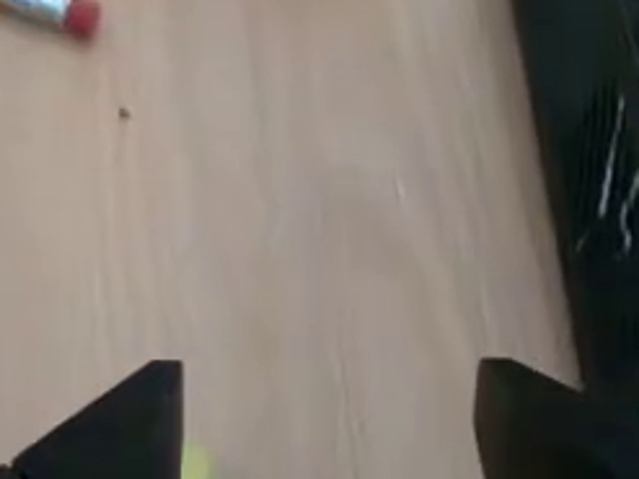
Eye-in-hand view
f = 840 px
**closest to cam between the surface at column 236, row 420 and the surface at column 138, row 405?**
The surface at column 138, row 405, by the look of it.

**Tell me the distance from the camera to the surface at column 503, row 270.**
Depth: 181 mm.

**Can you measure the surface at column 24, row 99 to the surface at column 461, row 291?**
Approximately 98 mm.

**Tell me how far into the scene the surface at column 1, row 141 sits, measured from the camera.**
Estimated at 162 mm.

